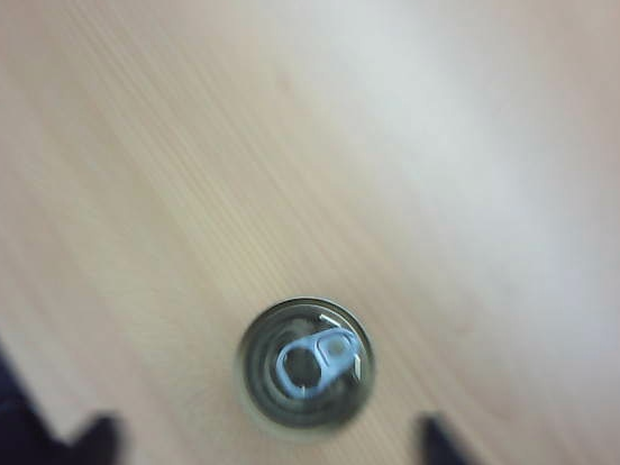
Operator: I'd like the distance from the camera to point [244, 270]. [m] Tell me briefly.
Robot: About 0.274 m.
Operator: What is the distance between the camera and point [583, 218], in m? Tell me briefly.
Robot: Maybe 0.293 m.
Operator: How far are point [359, 366] and point [507, 200] from each other, in m? Answer in a sentence.
Robot: My estimate is 0.126 m.
Operator: How much distance separates the camera from point [529, 348], in m? Tell me briefly.
Robot: 0.280 m.
Operator: What's the depth of point [359, 366] in this frame, in m? Tell me briefly.
Robot: Close to 0.266 m.
Operator: How far is point [57, 273] from me, looking through this camera, in m? Tell me briefly.
Robot: Estimated at 0.267 m.
Operator: Estimate depth: point [507, 200]. [m] Tell me briefly.
Robot: Maybe 0.291 m.
Operator: Can you tell if point [80, 373] is more than 0.1 m away from the camera? Answer yes or no.
Robot: Yes
